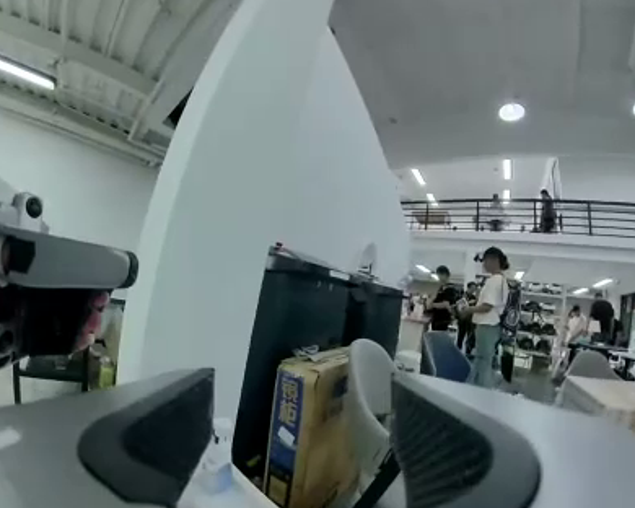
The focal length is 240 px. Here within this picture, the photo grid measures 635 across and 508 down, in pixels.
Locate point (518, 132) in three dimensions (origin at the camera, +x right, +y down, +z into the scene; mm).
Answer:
(4371, -2590, 4183)

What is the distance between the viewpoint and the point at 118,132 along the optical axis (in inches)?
111.28

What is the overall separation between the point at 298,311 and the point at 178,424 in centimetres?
87.3

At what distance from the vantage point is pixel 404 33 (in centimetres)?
317.5

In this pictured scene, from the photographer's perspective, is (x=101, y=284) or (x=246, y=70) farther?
(x=246, y=70)

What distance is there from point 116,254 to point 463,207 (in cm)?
634.8

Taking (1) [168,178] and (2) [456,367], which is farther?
(2) [456,367]

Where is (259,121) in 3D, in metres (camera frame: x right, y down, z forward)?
(-0.127, -0.300, 0.502)

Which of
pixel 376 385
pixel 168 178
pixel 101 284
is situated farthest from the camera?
pixel 376 385

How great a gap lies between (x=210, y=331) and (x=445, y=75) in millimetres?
5491

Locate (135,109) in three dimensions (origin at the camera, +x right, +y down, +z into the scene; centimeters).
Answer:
(-227.8, -184.4, 237.6)

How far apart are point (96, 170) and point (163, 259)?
410.4 centimetres

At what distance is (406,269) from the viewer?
13.087ft

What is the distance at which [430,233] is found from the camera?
554.8 centimetres

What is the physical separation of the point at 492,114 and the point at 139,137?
20.946ft

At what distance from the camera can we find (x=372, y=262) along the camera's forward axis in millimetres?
2882

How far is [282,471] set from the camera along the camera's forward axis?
648 millimetres

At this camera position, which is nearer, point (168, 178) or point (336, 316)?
point (168, 178)

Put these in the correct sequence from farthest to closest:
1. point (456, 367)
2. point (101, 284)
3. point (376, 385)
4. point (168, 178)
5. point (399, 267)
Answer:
1. point (399, 267)
2. point (456, 367)
3. point (376, 385)
4. point (168, 178)
5. point (101, 284)

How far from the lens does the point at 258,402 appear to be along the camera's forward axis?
803 mm

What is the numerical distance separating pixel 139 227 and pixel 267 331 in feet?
12.359

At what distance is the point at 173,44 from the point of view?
1.473 m

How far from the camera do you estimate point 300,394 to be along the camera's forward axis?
0.686 meters
